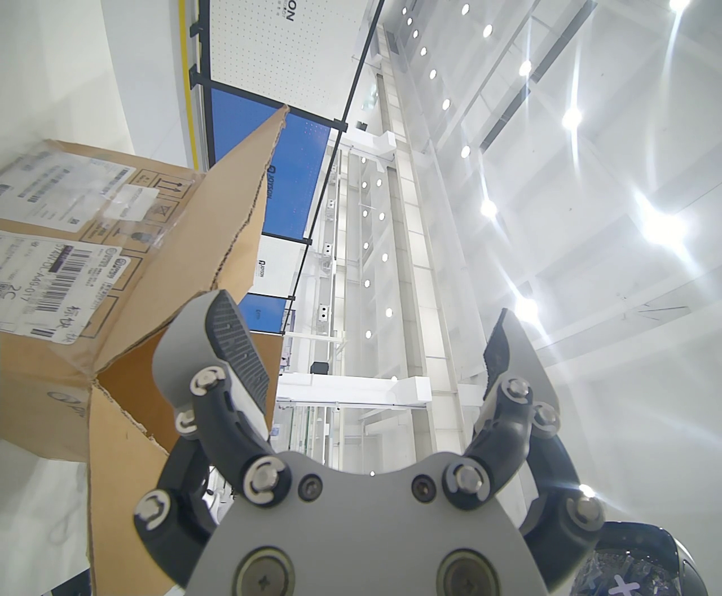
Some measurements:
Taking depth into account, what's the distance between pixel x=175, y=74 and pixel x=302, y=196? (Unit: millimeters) 1357 millimeters or so.
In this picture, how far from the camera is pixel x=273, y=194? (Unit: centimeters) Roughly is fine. Maybe 273 centimeters.
